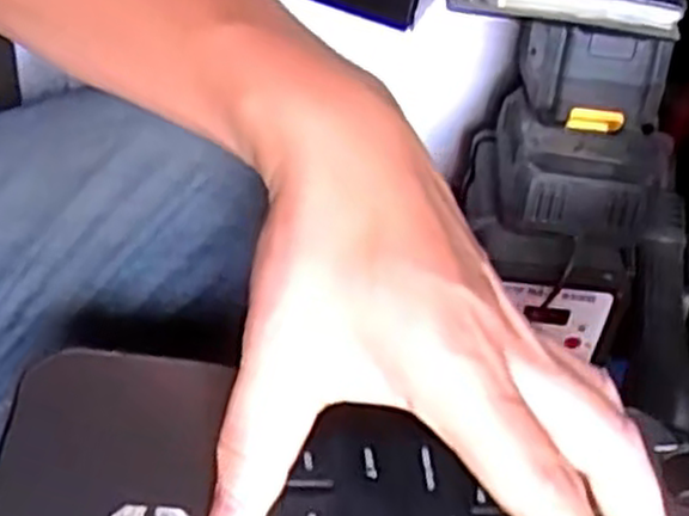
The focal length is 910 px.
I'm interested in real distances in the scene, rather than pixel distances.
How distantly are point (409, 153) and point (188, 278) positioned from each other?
0.14 meters

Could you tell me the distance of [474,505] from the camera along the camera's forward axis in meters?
0.28

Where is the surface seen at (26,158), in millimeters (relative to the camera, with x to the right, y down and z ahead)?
(-128, -41, 367)

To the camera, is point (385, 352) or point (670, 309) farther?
point (670, 309)

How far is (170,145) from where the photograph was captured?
361 millimetres

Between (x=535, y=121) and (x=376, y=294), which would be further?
(x=535, y=121)

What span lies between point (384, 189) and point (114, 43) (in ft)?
0.36

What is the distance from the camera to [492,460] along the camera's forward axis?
241 mm

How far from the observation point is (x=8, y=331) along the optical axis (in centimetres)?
35.7

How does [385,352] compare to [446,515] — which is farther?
[446,515]

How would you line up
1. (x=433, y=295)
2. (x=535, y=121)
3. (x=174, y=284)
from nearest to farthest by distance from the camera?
(x=433, y=295), (x=174, y=284), (x=535, y=121)

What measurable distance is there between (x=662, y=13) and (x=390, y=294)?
0.32m

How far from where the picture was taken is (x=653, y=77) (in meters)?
0.53

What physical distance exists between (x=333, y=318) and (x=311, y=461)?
0.05 meters

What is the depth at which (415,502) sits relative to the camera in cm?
27.7

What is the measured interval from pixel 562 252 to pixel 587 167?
0.06 m

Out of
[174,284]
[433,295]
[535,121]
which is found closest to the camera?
[433,295]

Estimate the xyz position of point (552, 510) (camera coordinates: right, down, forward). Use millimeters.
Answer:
(53, 64, 239)

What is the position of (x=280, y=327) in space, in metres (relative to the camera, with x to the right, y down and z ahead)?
(-0.017, 0.019, 0.254)

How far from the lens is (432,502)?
0.28 m

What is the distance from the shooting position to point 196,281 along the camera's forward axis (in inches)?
14.91

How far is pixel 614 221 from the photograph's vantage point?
562 mm
